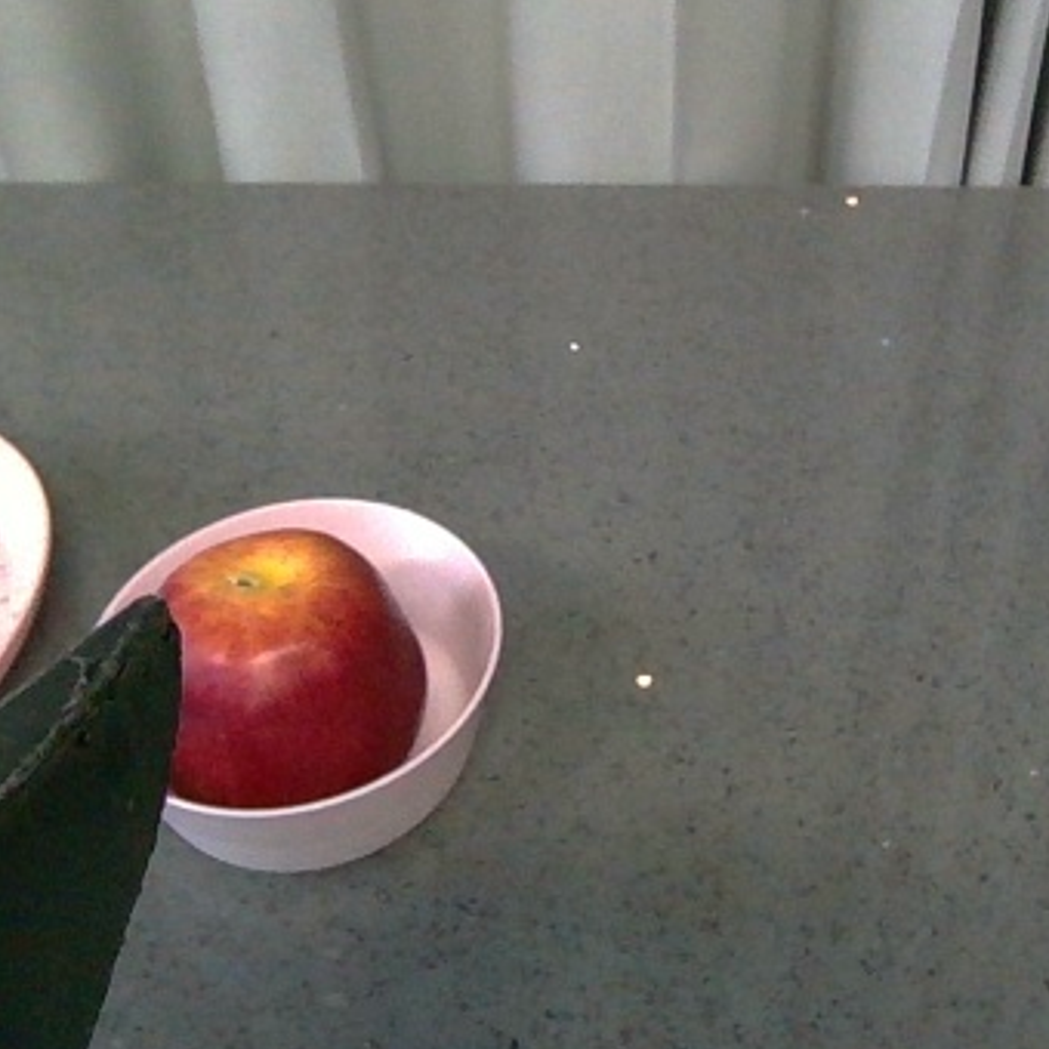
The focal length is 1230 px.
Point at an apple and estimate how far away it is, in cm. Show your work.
Position in the image: (300, 652)
Edge pixels: (288, 528), (301, 802)
Apparent size = sqrt((301 - 288)**2 + (802 - 528)**2) = 274 px
True size ~ 7.8 cm
Distance from the camera = focal length * true size / apparent size = 1230 * 7.8 / 274 = 35.0 cm
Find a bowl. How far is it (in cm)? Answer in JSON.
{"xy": [445, 590], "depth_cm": 40.6}
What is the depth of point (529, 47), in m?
0.685
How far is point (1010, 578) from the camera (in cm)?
44.1
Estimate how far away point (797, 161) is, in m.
0.730
